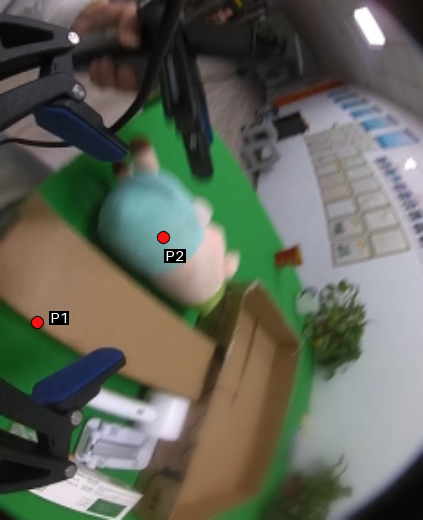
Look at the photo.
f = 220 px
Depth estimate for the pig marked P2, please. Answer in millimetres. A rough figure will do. 217 mm
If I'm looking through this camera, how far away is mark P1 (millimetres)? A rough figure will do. 121 mm
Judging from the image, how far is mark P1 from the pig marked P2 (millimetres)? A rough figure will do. 142 mm
